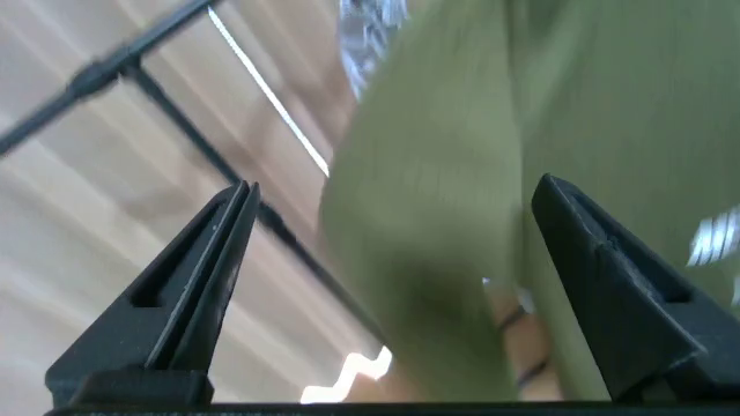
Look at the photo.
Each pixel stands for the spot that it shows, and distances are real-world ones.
**Question:** For the log: distance between point x=257, y=151 and point x=263, y=355?
**Answer:** It's about 55.4 centimeters.

**Question:** How far is point x=305, y=314 from point x=242, y=380?
**Answer:** They're about 25.5 centimeters apart.

**Question:** Checking: how far is point x=263, y=355 from my camera right now?
**Answer:** About 97.7 centimeters from the camera.

**Question:** Guess how far point x=224, y=79 is from the lens.
**Answer:** About 66.1 centimeters from the camera.

**Question:** Say the depth of point x=305, y=314.
**Answer:** Around 97.1 centimeters.

**Question:** What's the distance between point x=31, y=284 and point x=224, y=79?
**Answer:** That's roughly 52.6 centimeters.

